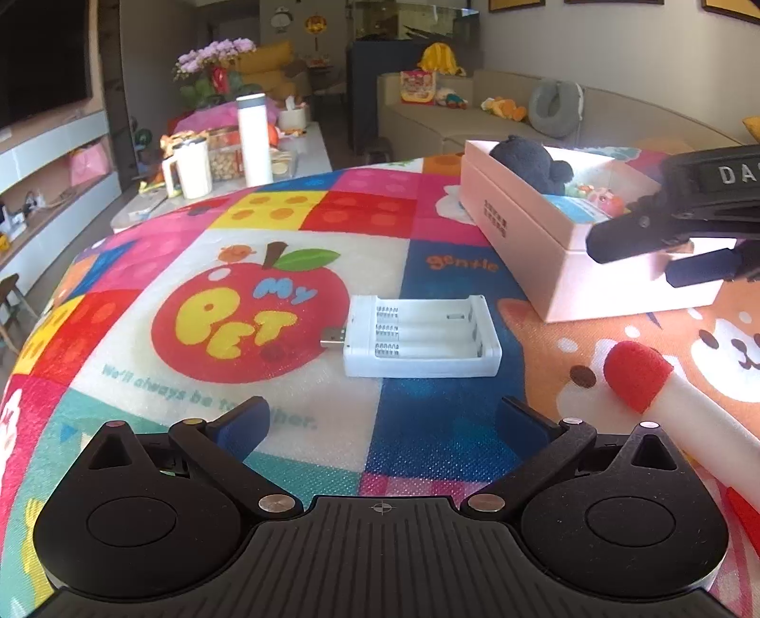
What's the distance from my viewpoint to the dark plush?

259 mm.

Measure the white plastic battery holder for me, longest side.

73 mm.

Quick one: the white plastic battery holder or the pink box located at 539,243, which is farther out from the camera?

The pink box.

